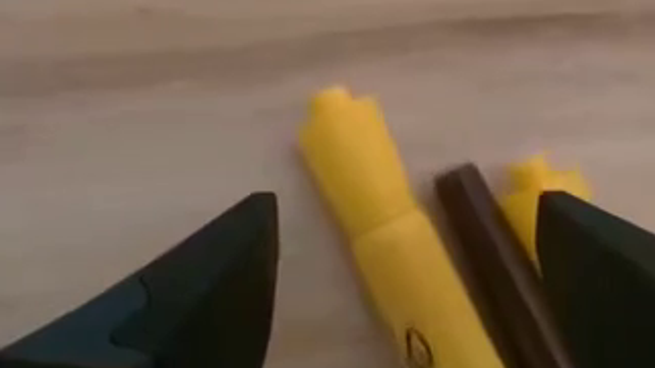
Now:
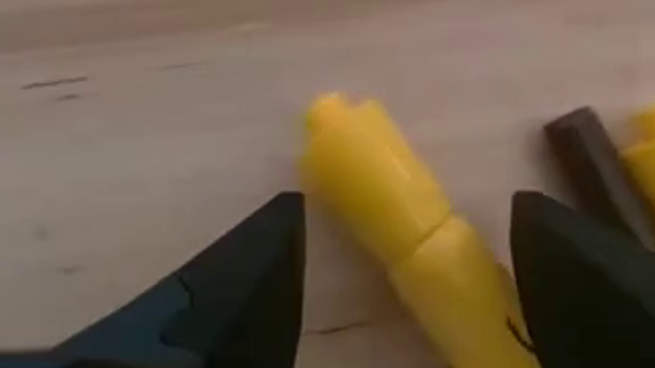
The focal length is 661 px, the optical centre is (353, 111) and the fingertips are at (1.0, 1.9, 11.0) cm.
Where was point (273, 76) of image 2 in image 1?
[202, 127]
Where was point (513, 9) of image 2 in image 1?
[412, 75]
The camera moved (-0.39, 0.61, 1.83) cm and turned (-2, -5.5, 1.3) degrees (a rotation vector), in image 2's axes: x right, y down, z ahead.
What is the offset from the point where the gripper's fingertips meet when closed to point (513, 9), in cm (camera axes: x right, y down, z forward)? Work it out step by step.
In image 1: (412, 75)
Lens distortion: small
Without the rotation = (412, 75) rotated by (2, 5.5, -1.3) degrees = (476, 49)
Parallax in y = 49 - 9 = 40 px
Pixels from centre = 49 - 111 = -62 px
Depth = (focal length * move down - pixels from centre * move ahead) / parallax = (661 * 0.61 - (-62) * 1.83) / 40 = (403.21 - (-113.46)) / 40 = 516.67 / 40 = 12.9 cm
Right of the camera = (x - centre x) * depth / focal length = (513 - 353) * 12.9 / 661 = 3.1 cm
Down from the camera = (y - centre y) * depth / focal length = (9 - 111) * 12.9 / 661 = -2.0 cm
From the fingertips = (right, down, depth) - fingertips = (3.1, -2.0, 12.9) - (1.0, 1.9, 11.0) = (2.1, -3.9, 1.9) cm
Is that point where the fingertips would close? no
